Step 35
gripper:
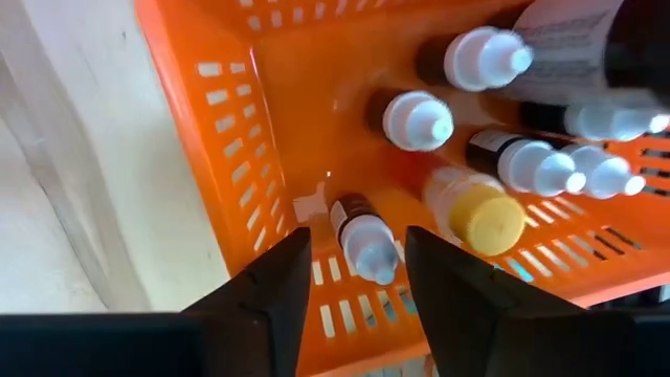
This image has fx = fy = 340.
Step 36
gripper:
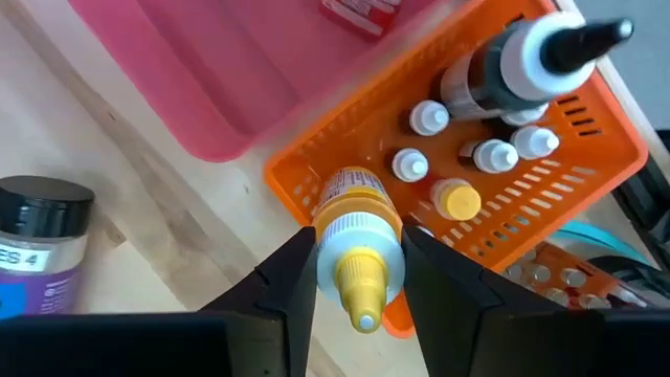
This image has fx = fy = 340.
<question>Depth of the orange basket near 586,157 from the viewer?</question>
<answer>~18.0cm</answer>
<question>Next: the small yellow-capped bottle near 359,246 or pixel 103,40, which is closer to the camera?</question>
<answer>The small yellow-capped bottle near 359,246</answer>
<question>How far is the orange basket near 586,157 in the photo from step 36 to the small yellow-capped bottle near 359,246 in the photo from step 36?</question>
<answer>~15.6cm</answer>
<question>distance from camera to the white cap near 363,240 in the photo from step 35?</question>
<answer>~10.9cm</answer>
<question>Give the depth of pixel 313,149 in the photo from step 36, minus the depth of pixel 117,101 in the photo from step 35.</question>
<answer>7.4cm</answer>
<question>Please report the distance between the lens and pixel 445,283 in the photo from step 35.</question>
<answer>~7.8cm</answer>
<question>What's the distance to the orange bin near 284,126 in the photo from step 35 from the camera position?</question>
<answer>~13.2cm</answer>
